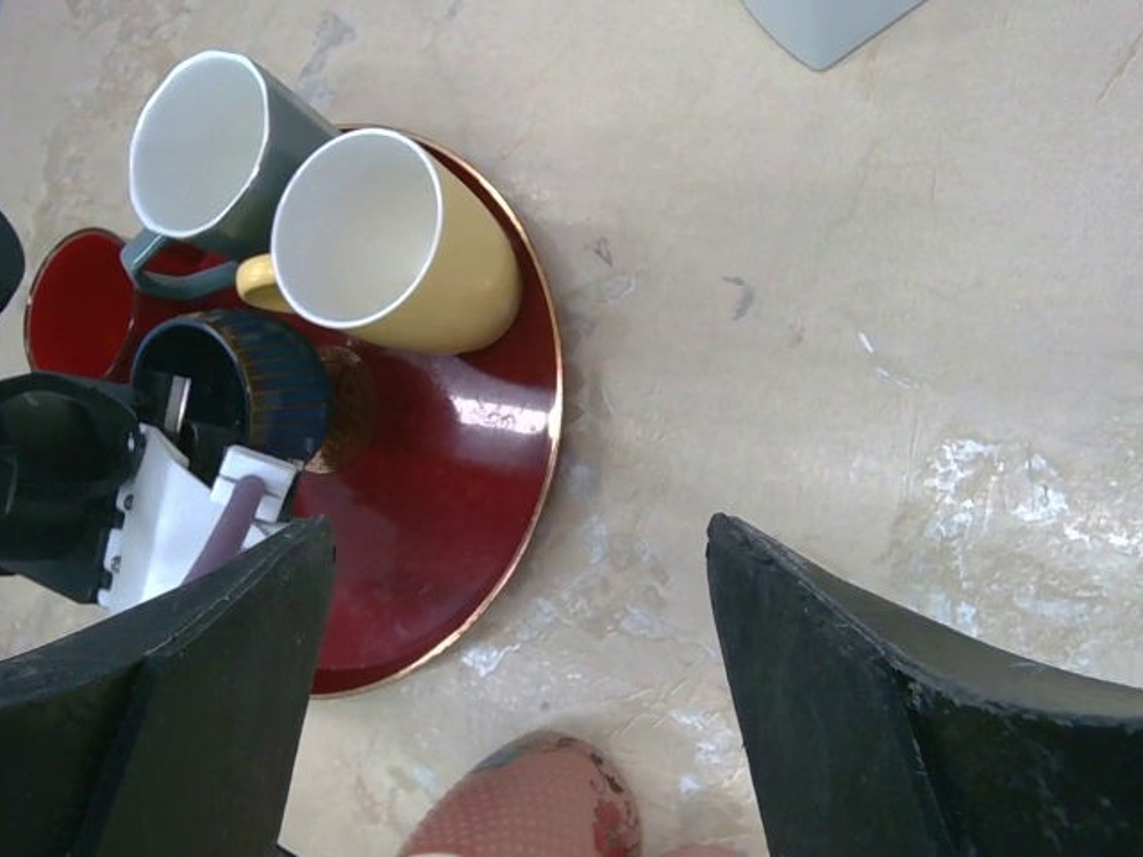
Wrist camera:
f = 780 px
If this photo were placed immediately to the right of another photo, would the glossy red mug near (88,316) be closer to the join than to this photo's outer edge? yes
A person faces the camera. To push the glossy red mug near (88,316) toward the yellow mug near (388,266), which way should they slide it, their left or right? left
